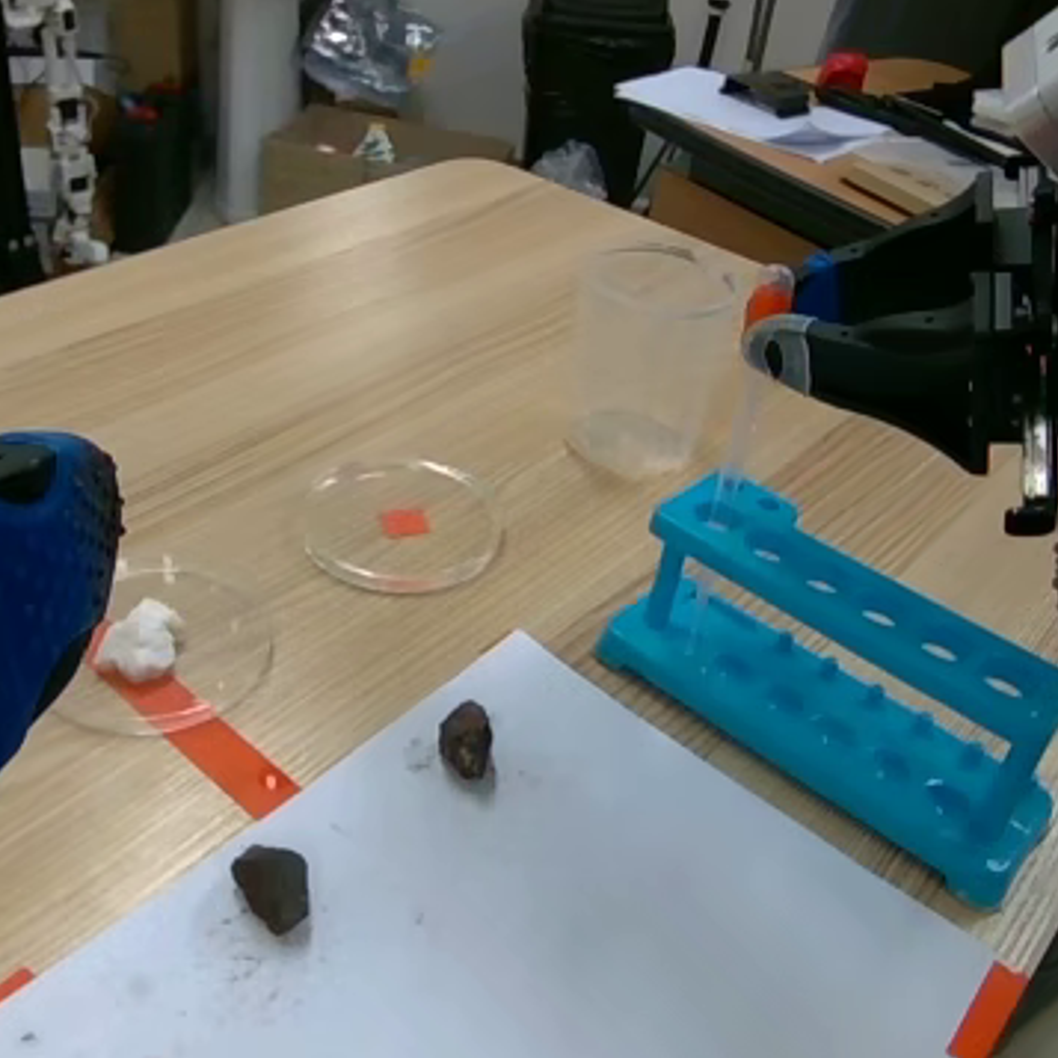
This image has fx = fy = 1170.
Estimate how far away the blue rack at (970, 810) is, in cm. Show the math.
True span: about 15.6 cm
Edge pixels: (660, 569), (1049, 807)
Apparent span = sqrt((1049 - 660)^2 + (807 - 569)^2) = 456 px
Depth = focal length * true span / apparent span = 1170 * 15.6 / 456 = 40.0 cm
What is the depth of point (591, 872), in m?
0.377
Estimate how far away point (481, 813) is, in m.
0.393
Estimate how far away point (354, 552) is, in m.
0.502
